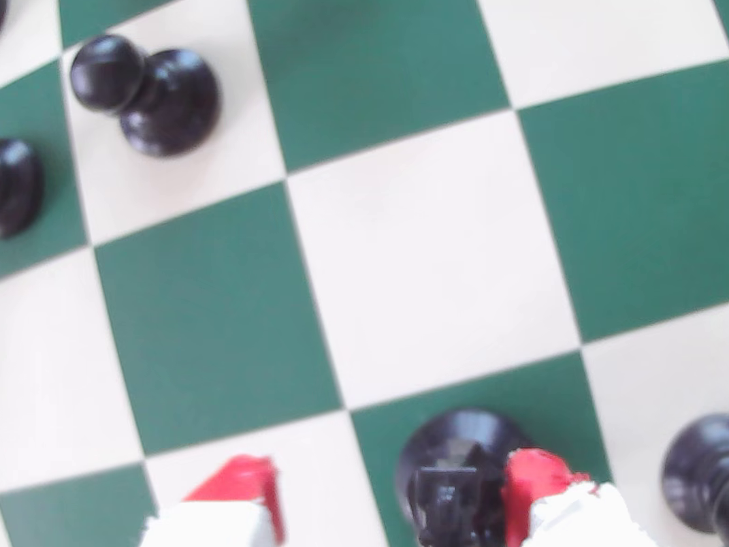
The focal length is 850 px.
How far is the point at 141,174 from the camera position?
0.444 feet

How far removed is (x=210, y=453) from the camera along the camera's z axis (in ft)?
0.430

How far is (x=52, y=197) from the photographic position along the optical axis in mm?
139

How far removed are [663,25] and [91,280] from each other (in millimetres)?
103

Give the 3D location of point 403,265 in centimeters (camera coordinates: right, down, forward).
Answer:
(0.6, -0.1, 12.6)

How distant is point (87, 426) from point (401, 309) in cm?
5.8

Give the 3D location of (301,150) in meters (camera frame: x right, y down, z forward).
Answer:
(-0.010, -0.019, 0.130)

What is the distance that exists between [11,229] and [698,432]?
0.387 feet

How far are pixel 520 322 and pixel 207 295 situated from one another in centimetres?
4.9

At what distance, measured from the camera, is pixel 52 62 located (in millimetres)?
140

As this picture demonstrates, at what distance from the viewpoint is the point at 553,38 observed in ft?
0.405

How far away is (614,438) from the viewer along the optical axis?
119 millimetres

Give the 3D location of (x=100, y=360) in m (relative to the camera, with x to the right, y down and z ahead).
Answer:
(-0.045, 0.014, 0.136)

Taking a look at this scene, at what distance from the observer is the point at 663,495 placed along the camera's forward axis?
0.116 metres

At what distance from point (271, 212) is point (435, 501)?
0.181ft

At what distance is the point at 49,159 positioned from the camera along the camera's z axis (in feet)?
0.457

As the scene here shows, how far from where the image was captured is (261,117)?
13.2cm
